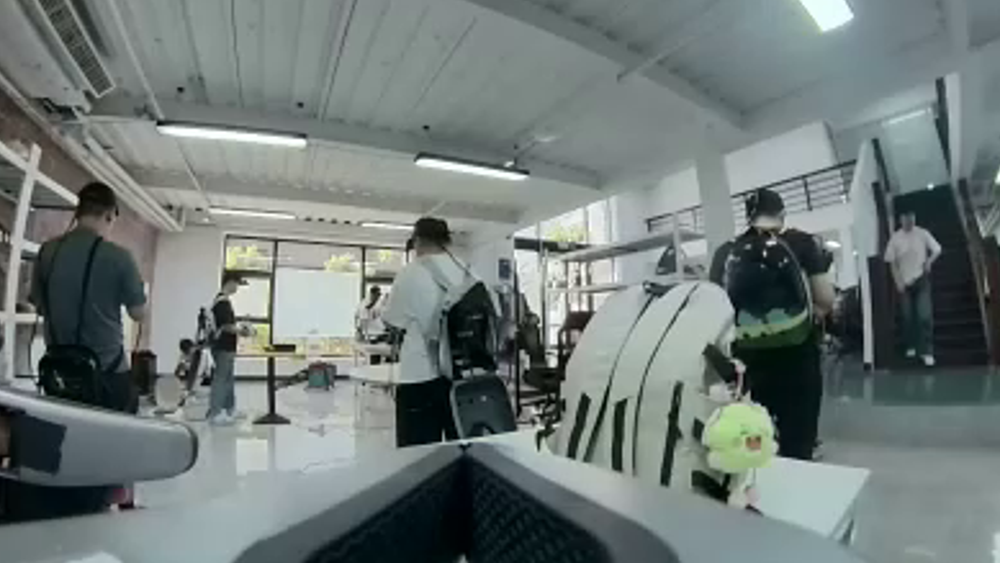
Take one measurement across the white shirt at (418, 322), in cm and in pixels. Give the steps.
Actual size ≈ 64.6 cm
Edge pixels: (401, 382), (439, 256)
Apparent size = sqrt((439 - 401)^2 + (382 - 256)^2) = 132 px
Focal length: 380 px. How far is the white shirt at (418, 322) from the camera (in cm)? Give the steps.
Depth = focal length * actual size / apparent size = 380 * 64.6 / 132 = 186.0 cm
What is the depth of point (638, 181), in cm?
412.8
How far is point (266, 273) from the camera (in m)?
4.484
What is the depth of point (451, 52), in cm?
244.8
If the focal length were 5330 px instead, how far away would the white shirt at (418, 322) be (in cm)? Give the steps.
Depth = focal length * actual size / apparent size = 5330 * 64.6 / 132 = 2608.5 cm
